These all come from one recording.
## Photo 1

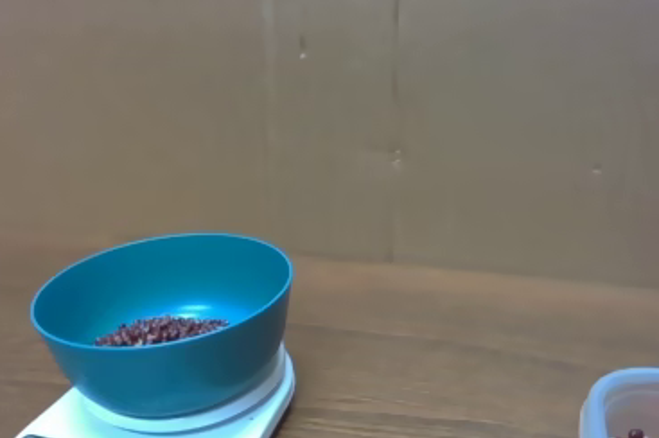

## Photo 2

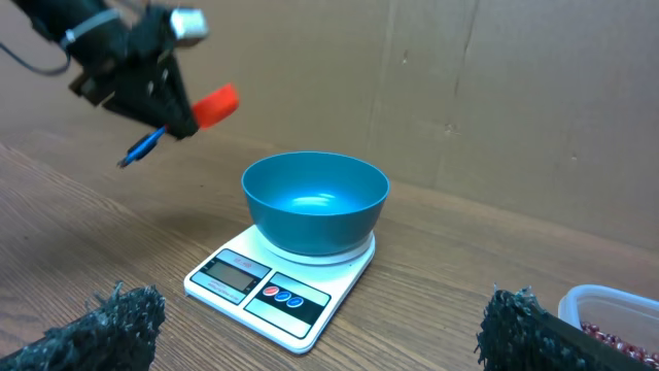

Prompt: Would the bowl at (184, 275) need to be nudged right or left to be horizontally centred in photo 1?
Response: Right.

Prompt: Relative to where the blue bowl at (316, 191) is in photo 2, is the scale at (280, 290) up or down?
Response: Down.

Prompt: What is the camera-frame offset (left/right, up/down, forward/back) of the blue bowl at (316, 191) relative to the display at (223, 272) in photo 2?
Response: Right 9.5 cm, up 8.2 cm, forward 11.0 cm.

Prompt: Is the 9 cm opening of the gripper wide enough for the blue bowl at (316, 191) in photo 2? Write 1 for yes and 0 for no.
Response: 0

